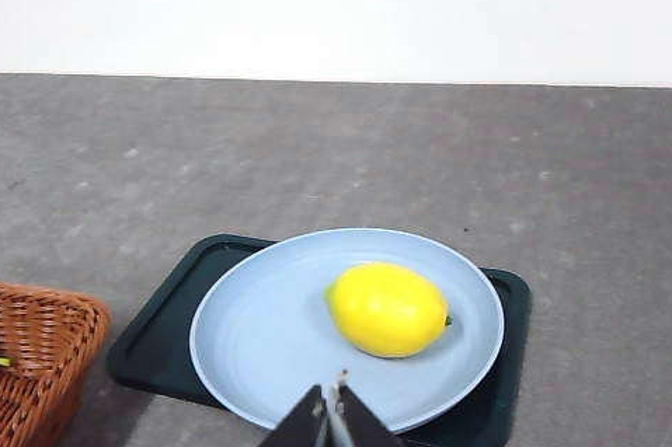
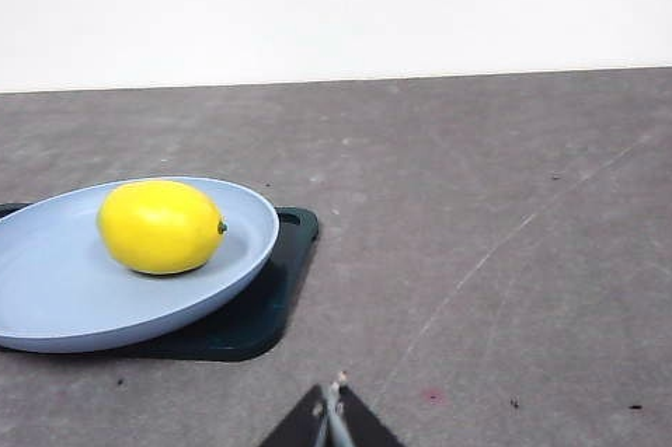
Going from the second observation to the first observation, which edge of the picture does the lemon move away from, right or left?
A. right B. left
B. left
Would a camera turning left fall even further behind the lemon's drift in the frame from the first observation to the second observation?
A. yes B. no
B. no
